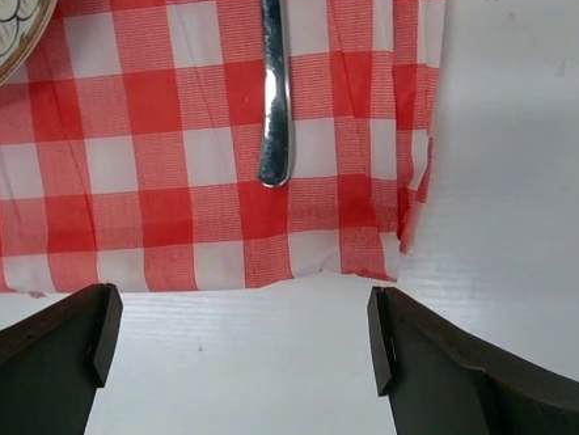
How far does the spot at [353, 371] lie from the point of view of this shot?

32.2 centimeters

Is the spot at [140, 4] at less than 20 centimeters from the camera? (Y/N)

N

quick q: the spot at [224, 391] under 19 centimeters from the cam? (Y/N)

N

what is distance of the spot at [5, 125] to the camera

28.2 centimeters

If I'm looking through this camera, how far away is the spot at [451, 203]?

29.0 centimeters

